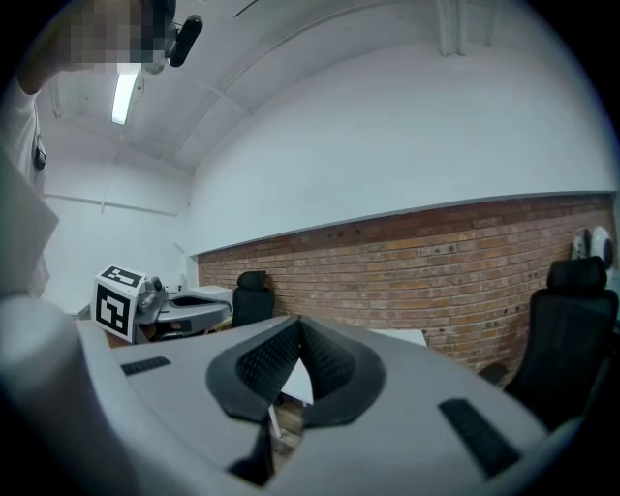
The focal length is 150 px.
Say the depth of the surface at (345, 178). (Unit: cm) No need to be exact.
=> about 80 cm
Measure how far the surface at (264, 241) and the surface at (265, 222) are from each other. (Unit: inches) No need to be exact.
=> about 10 in
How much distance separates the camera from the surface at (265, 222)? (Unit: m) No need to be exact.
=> about 1.10 m
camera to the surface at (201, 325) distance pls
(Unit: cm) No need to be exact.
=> about 17 cm
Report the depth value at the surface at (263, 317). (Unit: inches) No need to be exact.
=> about 41 in
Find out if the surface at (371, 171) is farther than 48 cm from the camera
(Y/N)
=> Y
